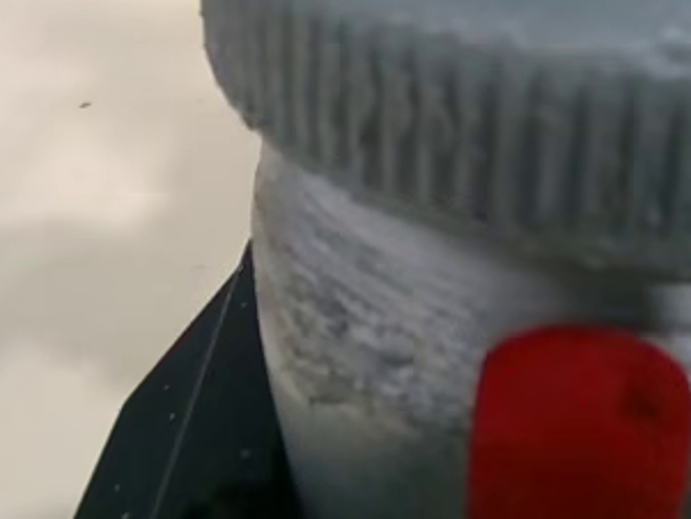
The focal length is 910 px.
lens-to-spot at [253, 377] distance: 7.0 cm
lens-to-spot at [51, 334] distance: 30.2 cm
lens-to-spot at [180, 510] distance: 6.2 cm
